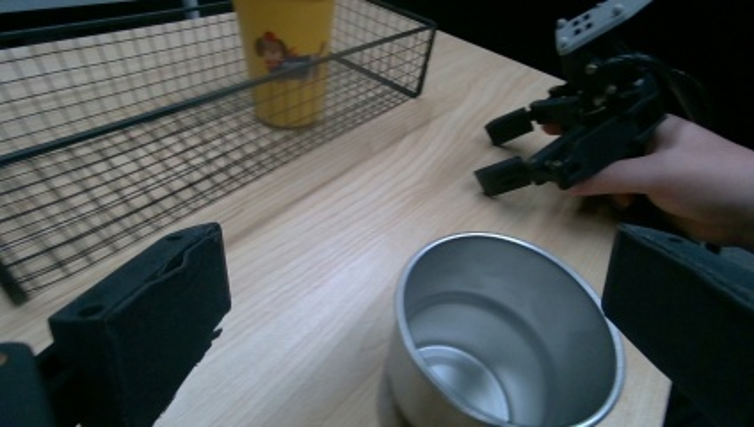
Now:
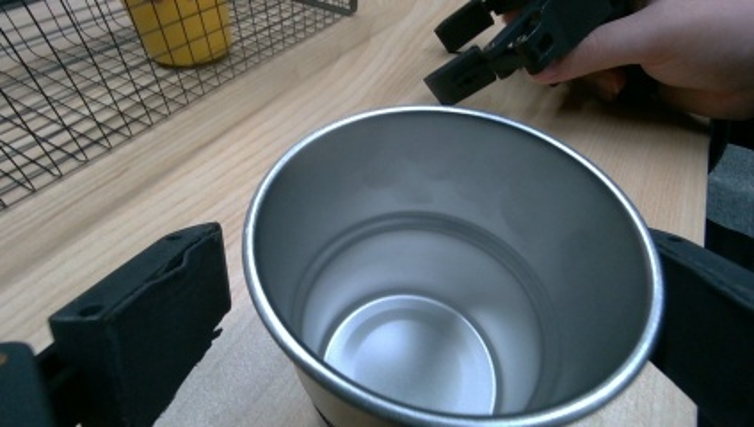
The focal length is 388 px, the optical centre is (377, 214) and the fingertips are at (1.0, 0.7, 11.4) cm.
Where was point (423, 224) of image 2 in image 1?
[476, 302]
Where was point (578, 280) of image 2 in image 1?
[574, 360]
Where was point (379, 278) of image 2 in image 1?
[435, 332]
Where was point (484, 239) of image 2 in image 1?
[516, 320]
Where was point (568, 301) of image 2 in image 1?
[565, 372]
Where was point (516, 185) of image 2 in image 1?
[542, 290]
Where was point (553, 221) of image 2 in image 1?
[563, 318]
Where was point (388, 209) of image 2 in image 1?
[455, 288]
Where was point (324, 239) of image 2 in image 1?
[412, 303]
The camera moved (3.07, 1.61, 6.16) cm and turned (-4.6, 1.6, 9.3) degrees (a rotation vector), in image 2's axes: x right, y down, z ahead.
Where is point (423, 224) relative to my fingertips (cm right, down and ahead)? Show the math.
In image 1: (476, 302)
Lens distortion: small
With the camera's turn undone = (476, 302) rotated by (4.6, -1.6, -9.3) degrees = (473, 254)
Shift in x = 473 - 423 = 50 px
Pixels from centre = 473 - 377 = 96 px
Depth = (focal length × move right - pixels from centre × move ahead) / shift = (388 × 3.07 - 96 × 6.16) / 50 = (1191.16 - 591.36) / 50 = 599.8 / 50 = 12.0 cm
Right of the camera = (x - centre x) × depth / focal length = (423 - 377) × 12.0 / 388 = 1.4 cm
Down from the camera = (y - centre y) × depth / focal length = (224 - 214) × 12.0 / 388 = 0.3 cm
Offset = (right, down, depth) - fingertips = (1.4, 0.3, 12.0) - (1.0, 0.7, 11.4) = (0.4, -0.4, 0.6) cm
Would the fingertips close on that exact spot? maybe
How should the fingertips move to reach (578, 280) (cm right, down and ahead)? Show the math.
In image 1: (574, 360)
Lens distortion: small, but the parallax is too slight for a reliable depth
Depth by eye ≈ 9.4 cm
Right of the camera = (x - centre x) × depth / focal length = (578 - 377) × 9.4 / 388 = 4.9 cm
Down from the camera = (y - centre y) × depth / focal length = (280 - 214) × 9.4 / 388 = 1.6 cm
Offset = (right, down, depth) - fingertips = (4.9, 1.6, 9.4) - (1.0, 0.7, 11.4) = (3.9, 0.9, -2.0) cm
Would the fingertips close on that exact spot? maybe
